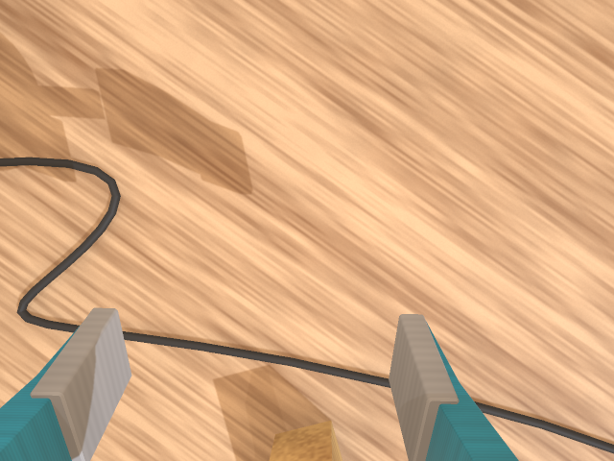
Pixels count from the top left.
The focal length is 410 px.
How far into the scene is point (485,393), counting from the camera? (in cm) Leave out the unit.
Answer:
21.3
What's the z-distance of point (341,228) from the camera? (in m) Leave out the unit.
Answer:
0.214
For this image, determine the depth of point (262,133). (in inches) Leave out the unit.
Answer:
8.4
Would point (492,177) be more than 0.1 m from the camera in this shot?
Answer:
yep
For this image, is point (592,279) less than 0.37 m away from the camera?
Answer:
yep
